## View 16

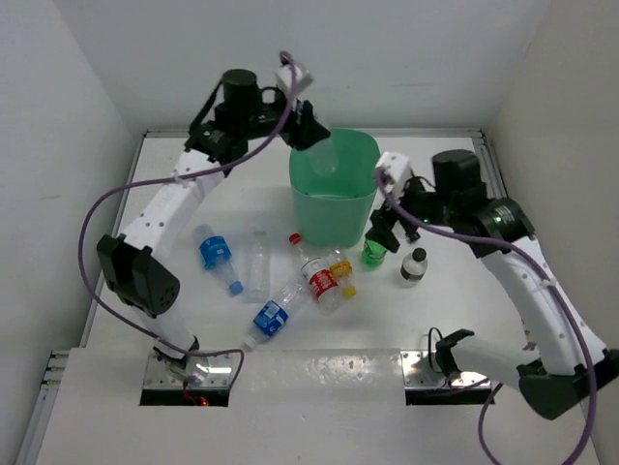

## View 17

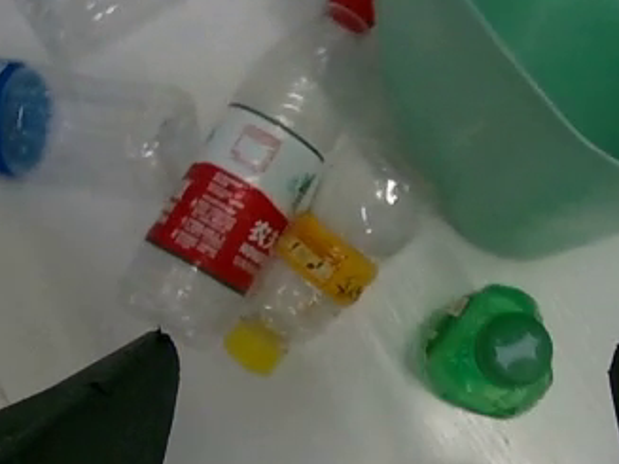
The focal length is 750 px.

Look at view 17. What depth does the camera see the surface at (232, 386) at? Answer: 0.445 m.
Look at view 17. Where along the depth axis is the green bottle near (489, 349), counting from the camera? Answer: 0.285 m.
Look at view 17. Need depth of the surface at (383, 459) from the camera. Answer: 0.431 m.
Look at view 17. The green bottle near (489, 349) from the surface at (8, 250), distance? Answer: 0.309 m.
